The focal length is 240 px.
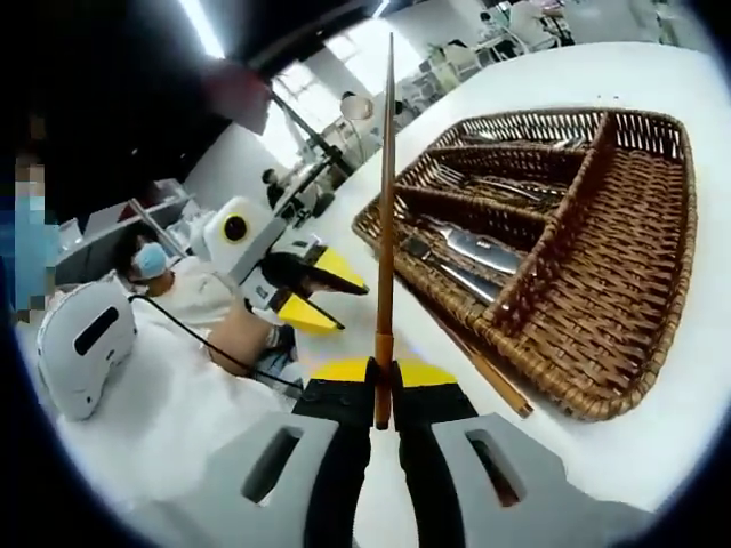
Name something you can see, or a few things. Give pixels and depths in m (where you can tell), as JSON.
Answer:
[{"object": "wicker tray", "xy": [640, 285]}, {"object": "wooden chopstick", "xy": [387, 183], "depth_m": 0.116}, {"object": "white table", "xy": [685, 434]}]

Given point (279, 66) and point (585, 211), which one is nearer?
point (585, 211)

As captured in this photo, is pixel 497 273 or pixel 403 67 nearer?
pixel 497 273

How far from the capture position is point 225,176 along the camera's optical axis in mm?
2992

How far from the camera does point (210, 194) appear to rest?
2.978m

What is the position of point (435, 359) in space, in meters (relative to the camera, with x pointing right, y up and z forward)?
(0.045, -0.081, 0.178)

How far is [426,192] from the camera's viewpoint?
0.855 feet

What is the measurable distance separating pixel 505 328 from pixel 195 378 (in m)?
0.318

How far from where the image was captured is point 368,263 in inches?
13.61

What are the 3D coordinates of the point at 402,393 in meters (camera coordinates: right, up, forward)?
(0.009, -0.050, 0.079)

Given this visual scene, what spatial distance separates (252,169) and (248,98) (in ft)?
9.459

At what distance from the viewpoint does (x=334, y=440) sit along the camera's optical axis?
4.7cm

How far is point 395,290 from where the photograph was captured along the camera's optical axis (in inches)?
10.52

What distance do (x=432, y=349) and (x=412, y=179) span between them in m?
0.246

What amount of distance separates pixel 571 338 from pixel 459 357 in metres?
0.085

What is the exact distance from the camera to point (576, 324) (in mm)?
112

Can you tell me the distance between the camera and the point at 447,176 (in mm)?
324
